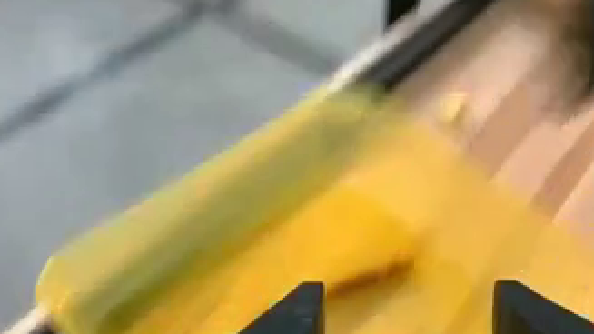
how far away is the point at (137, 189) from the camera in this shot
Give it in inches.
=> About 61.1in.
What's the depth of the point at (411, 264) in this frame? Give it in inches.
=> About 12.4in.
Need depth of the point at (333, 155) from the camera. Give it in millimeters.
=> About 364mm.
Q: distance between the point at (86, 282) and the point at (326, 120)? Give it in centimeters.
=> About 14.9cm.
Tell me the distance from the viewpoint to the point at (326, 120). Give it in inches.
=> About 13.1in.
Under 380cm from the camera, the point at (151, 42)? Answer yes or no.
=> Yes.
